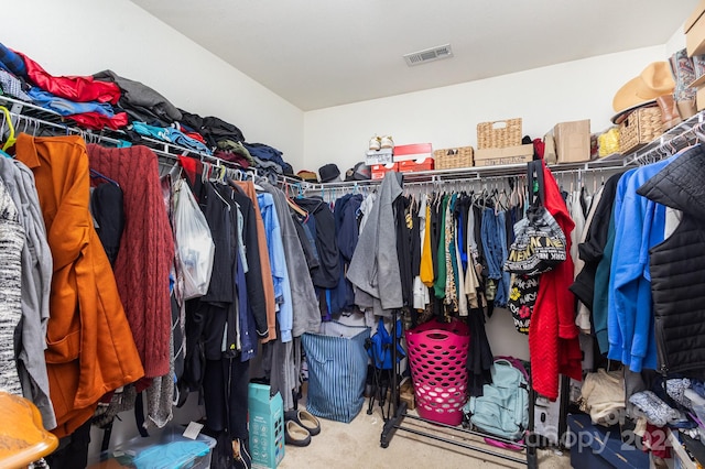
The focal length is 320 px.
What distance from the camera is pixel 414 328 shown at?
2.53 meters

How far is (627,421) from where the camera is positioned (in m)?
1.68

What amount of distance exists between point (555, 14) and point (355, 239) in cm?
191

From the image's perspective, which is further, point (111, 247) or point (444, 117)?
point (444, 117)

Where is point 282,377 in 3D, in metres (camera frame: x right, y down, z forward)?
(-0.47, 0.96, 2.17)

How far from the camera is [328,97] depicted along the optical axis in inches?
123

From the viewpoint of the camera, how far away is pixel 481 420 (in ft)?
7.30

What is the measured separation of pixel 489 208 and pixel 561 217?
57 centimetres

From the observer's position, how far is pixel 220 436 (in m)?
1.80

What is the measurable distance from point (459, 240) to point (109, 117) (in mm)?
2066

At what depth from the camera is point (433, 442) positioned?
2.13 m

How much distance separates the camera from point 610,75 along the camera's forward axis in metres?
2.34

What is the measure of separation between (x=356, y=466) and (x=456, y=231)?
5.24ft

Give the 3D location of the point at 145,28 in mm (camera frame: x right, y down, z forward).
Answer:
(-1240, -1240, 1929)

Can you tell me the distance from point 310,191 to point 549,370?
93.7 inches

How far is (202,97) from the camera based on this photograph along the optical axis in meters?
2.30

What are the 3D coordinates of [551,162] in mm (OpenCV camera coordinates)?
(1333, -484, 2154)

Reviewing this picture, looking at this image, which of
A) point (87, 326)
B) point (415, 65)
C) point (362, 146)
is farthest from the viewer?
point (362, 146)

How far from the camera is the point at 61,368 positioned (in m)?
1.02

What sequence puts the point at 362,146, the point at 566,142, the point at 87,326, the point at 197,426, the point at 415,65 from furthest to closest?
1. the point at 362,146
2. the point at 415,65
3. the point at 566,142
4. the point at 197,426
5. the point at 87,326

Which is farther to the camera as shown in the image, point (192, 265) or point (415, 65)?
point (415, 65)

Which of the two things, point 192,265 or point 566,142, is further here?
point 566,142

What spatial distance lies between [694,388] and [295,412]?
2181 millimetres
